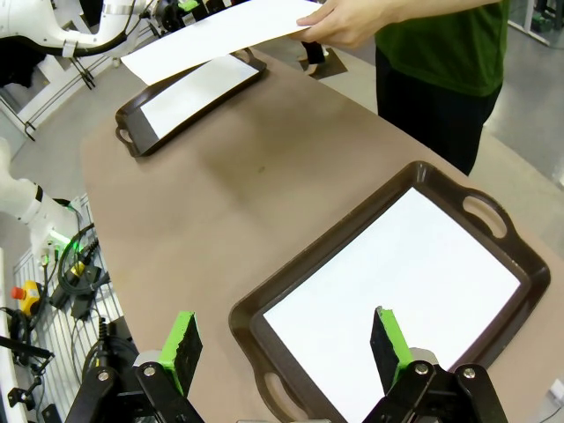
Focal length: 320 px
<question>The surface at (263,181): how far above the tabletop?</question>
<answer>approx. 0.0 centimetres</answer>
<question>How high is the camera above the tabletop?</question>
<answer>approx. 42.3 centimetres</answer>
